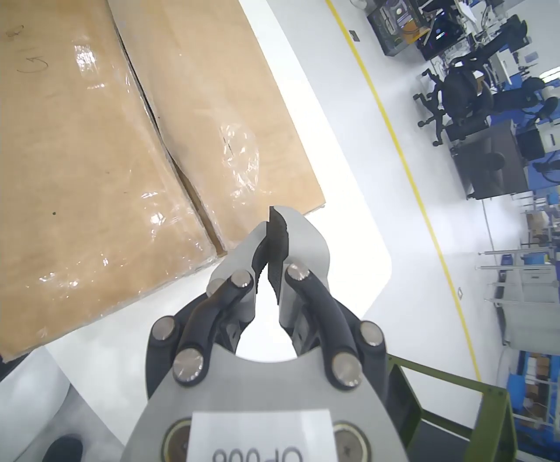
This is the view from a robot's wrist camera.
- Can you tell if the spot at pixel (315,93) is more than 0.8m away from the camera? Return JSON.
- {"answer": true}
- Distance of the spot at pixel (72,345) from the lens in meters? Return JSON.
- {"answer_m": 0.220}
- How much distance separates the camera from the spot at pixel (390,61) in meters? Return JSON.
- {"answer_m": 2.122}
